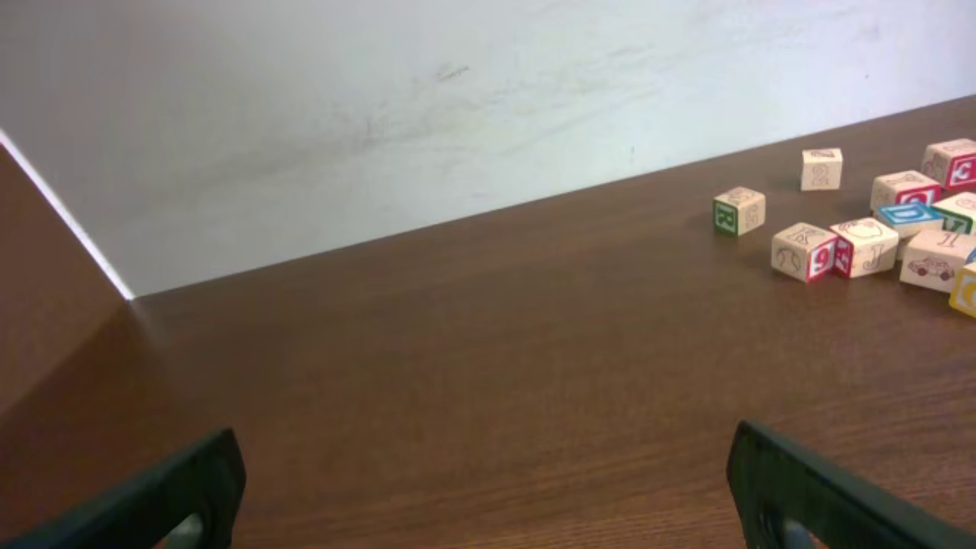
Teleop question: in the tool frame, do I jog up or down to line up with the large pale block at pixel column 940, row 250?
In gripper coordinates, pointing straight at the large pale block at pixel column 940, row 250 requires the gripper to move down.
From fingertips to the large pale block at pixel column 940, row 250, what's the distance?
The distance from the fingertips to the large pale block at pixel column 940, row 250 is 36.0 cm.
